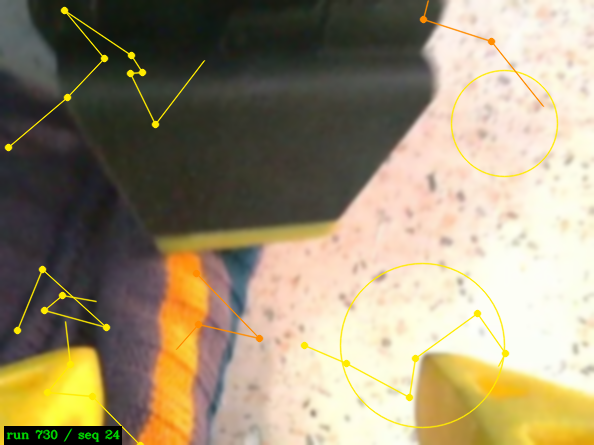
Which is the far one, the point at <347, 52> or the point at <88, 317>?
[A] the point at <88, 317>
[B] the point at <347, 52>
[A]
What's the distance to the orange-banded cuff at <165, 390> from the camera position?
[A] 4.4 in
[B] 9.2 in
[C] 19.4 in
[A]
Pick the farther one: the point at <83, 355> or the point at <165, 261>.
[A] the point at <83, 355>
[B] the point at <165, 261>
[B]
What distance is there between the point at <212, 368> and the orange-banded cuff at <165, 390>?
0.6 in.
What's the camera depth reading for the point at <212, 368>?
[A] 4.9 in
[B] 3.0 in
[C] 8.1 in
[A]
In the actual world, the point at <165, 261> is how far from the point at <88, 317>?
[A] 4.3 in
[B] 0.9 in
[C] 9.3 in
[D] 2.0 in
[B]
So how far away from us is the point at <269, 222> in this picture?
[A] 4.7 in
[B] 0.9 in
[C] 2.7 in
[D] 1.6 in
[A]
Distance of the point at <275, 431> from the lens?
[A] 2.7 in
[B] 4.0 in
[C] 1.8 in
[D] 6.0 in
[D]
